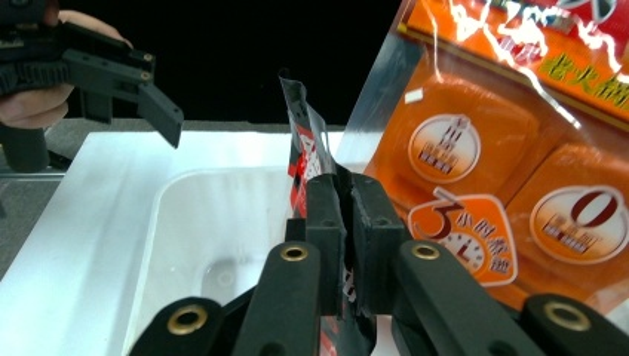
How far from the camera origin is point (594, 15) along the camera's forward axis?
13.4 centimetres

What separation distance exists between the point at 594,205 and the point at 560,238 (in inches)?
0.79

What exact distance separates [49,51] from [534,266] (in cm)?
29.3

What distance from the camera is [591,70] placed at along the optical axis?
13.6cm

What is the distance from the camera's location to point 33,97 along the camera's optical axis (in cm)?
20.6

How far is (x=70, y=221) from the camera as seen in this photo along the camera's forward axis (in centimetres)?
27.4

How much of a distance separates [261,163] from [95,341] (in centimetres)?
20.2

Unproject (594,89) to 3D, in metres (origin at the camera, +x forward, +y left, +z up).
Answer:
(0.136, -0.119, 0.038)

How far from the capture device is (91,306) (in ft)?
0.741

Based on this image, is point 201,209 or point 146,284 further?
point 201,209

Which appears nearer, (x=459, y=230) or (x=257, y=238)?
(x=459, y=230)

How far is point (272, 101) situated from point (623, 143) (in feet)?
3.700

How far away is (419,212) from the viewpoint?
182 mm

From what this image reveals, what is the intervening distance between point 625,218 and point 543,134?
0.047 meters

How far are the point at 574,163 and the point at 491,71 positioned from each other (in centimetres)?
5.5

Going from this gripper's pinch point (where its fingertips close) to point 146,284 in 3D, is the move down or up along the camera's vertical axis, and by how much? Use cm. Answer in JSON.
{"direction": "down", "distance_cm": 4.3}

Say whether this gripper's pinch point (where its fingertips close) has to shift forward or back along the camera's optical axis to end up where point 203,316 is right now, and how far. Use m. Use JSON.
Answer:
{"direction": "back", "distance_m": 0.057}

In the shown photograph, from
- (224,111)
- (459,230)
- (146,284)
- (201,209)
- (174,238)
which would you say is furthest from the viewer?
(224,111)

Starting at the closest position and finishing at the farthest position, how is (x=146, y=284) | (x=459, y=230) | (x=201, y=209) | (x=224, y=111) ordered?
1. (x=146, y=284)
2. (x=459, y=230)
3. (x=201, y=209)
4. (x=224, y=111)

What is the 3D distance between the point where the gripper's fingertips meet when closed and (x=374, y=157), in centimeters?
9.3

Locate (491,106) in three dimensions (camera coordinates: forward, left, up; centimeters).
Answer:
(15.4, -8.6, 3.5)

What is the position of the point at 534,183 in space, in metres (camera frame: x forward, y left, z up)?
(0.151, -0.104, -0.003)

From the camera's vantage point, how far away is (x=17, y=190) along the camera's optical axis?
3.643 feet

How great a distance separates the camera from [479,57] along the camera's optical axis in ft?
0.506

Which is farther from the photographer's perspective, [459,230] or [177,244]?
[177,244]

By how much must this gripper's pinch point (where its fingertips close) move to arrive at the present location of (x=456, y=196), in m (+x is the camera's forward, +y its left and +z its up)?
(0.058, -0.066, -0.003)

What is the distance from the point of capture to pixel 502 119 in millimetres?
153
